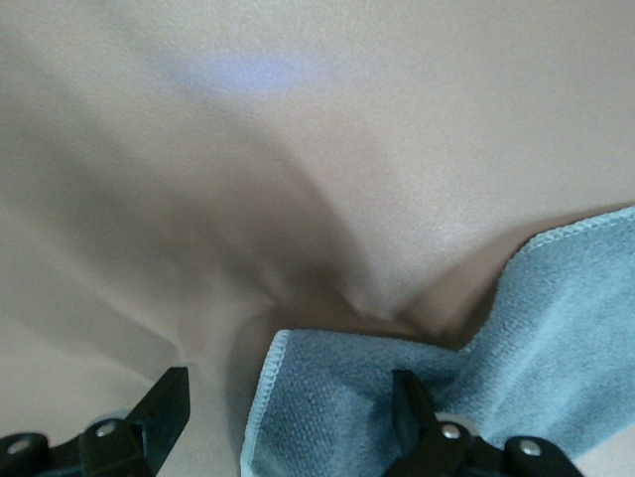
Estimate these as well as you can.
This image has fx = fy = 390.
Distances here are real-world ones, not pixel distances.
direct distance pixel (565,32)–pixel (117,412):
214 mm.
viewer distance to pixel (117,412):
153 mm.
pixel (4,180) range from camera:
116 mm.
